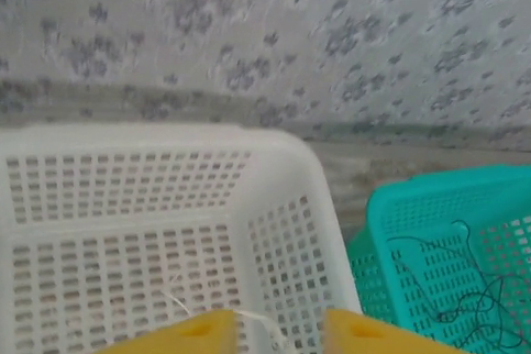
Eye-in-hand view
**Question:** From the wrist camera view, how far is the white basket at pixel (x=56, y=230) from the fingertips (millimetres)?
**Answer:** 290 millimetres.

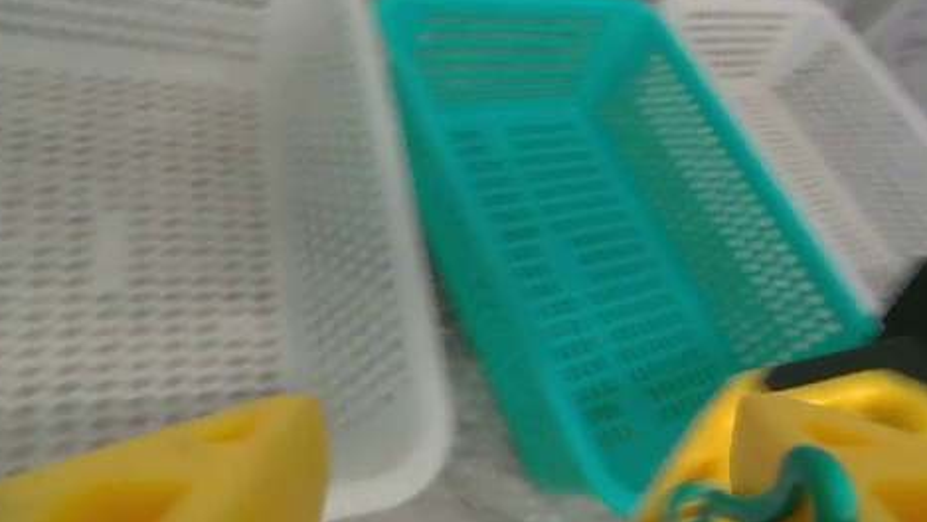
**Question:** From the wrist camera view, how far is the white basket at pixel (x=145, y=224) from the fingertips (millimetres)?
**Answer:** 403 millimetres.

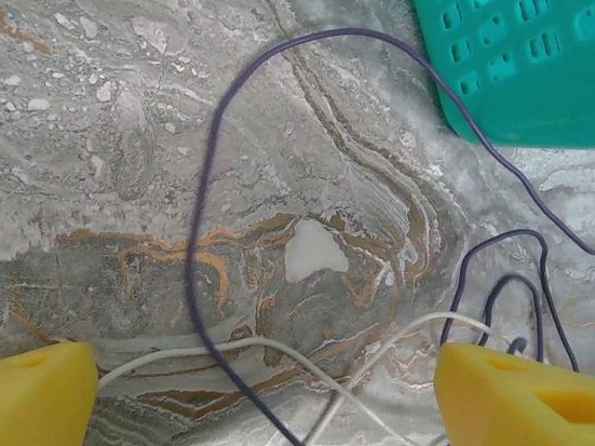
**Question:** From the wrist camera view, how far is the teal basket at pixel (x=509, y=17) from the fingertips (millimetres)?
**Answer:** 108 millimetres.

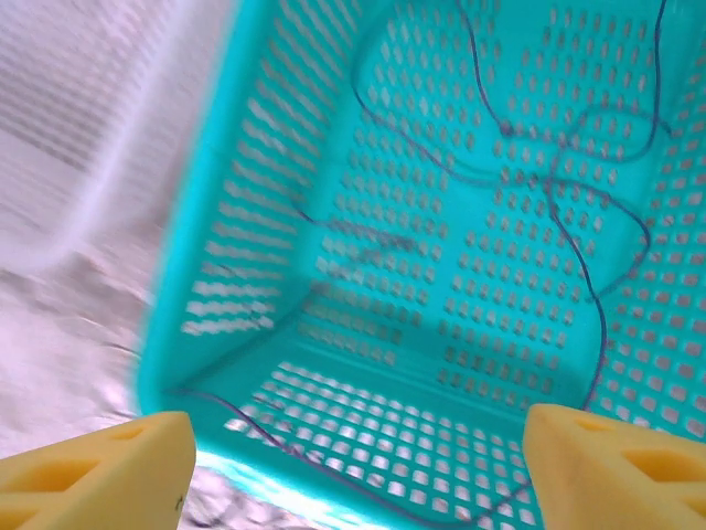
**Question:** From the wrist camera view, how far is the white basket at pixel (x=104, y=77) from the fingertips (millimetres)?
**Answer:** 342 millimetres.

